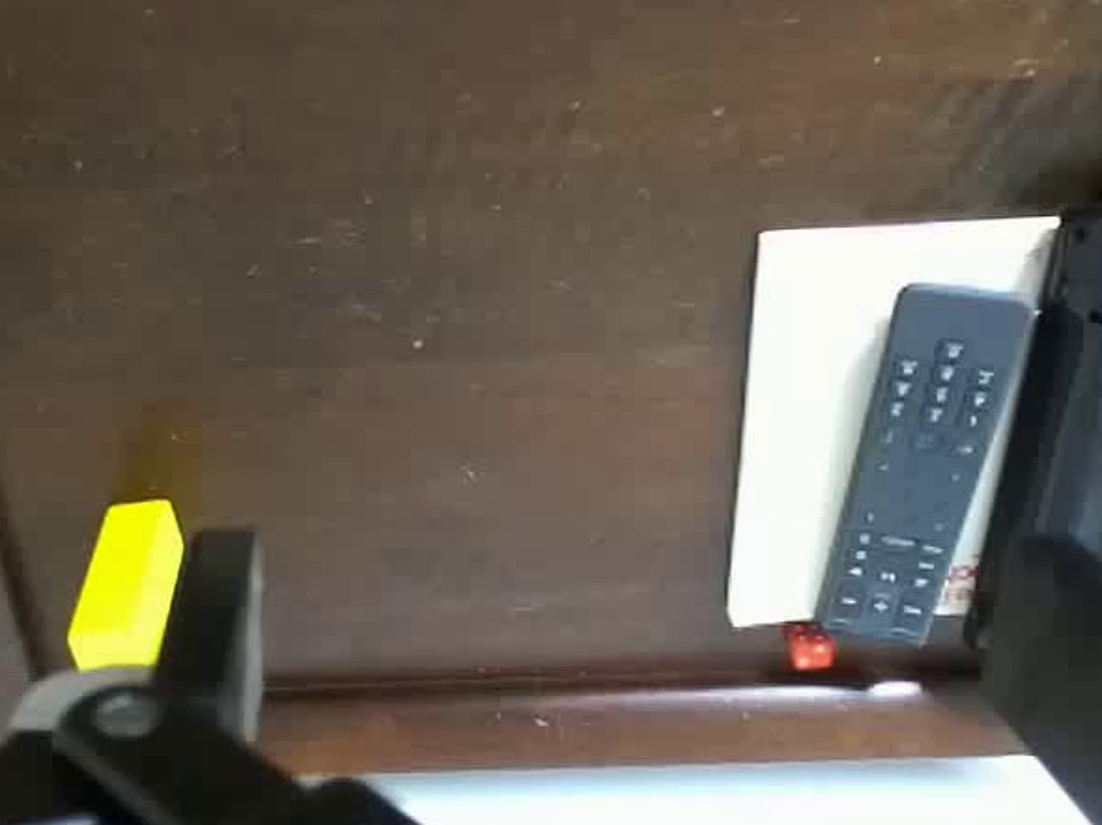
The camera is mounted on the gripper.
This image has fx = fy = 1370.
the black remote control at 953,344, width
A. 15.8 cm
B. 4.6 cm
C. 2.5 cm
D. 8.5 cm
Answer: B
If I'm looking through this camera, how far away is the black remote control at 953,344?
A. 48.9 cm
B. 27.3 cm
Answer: A
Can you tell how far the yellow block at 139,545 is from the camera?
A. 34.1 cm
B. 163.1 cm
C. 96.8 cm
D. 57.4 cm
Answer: D
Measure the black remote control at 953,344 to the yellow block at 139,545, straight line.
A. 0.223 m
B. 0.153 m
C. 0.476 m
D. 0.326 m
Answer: D
